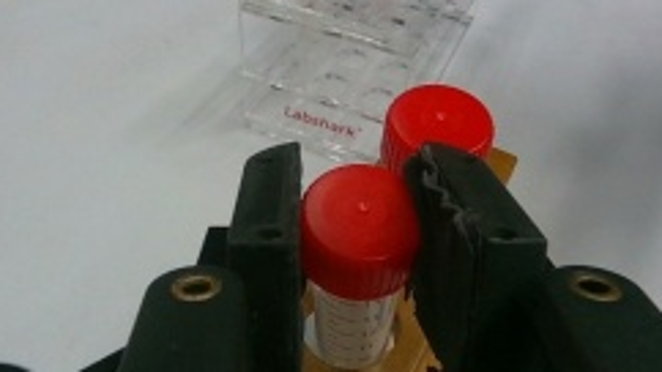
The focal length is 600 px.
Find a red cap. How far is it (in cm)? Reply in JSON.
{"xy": [356, 214], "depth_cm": 8.7}
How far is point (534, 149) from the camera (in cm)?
30.4
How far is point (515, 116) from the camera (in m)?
0.320
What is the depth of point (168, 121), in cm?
30.9
